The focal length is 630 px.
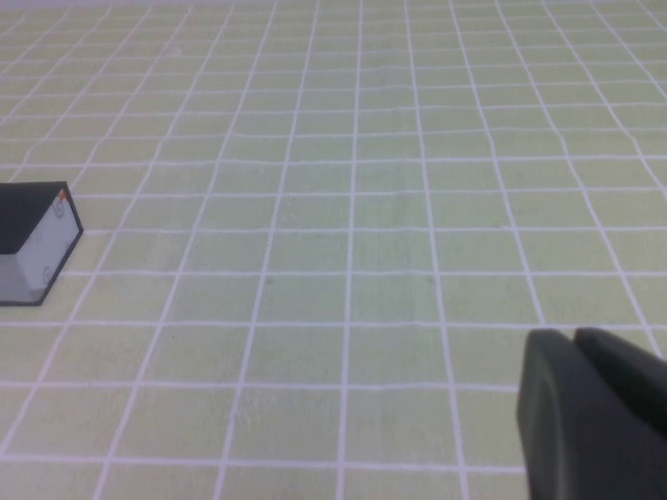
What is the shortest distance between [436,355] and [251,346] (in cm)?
9.0

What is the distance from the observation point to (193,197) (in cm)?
41.2

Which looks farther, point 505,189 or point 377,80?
point 377,80

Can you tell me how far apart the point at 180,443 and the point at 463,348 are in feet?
0.448

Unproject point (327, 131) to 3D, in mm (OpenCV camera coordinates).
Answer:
(-3, -98, 468)

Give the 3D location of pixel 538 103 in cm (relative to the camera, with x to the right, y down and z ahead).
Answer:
(15.6, -12.1, 48.1)

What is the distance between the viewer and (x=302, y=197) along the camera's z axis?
0.406m

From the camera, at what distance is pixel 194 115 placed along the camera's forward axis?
497 mm

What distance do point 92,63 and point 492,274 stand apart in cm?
44.0

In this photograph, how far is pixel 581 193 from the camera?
391 millimetres

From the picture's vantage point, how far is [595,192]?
0.392 m

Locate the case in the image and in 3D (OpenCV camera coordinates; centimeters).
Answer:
[36, 245], at (-15.7, -1.0, 33.9)

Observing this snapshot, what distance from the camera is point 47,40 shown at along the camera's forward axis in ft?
2.119

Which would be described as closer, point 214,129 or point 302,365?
point 302,365

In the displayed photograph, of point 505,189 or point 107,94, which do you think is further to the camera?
point 107,94

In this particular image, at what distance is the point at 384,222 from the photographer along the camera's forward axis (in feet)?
1.251

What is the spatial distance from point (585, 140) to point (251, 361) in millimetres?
283

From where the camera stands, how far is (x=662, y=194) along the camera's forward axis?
386 mm
